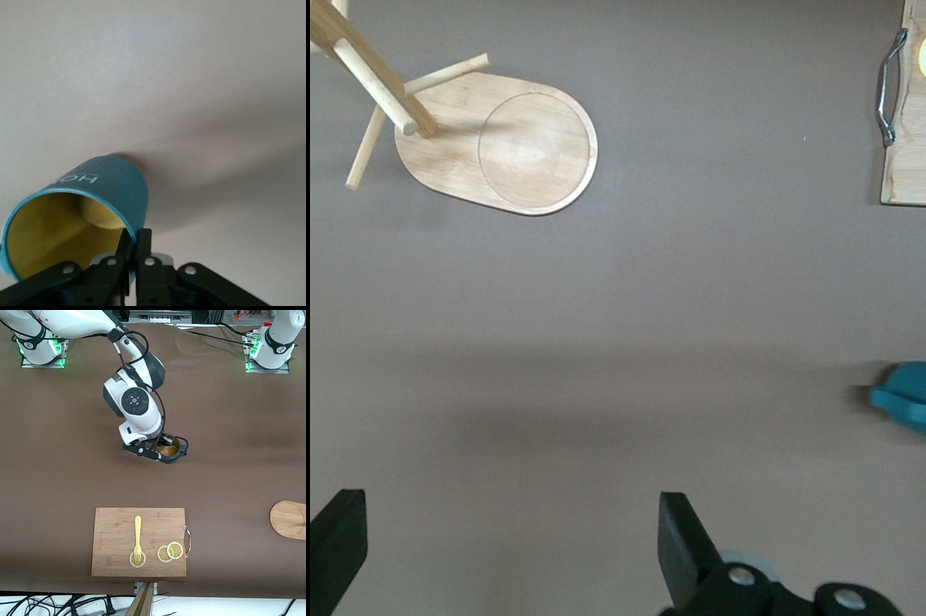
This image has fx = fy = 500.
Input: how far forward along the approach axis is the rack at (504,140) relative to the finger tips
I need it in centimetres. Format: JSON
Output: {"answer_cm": 38.5}
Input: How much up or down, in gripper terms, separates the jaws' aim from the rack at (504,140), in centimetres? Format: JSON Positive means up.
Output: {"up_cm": 21.4}
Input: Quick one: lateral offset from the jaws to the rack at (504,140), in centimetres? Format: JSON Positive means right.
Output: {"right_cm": -3.5}
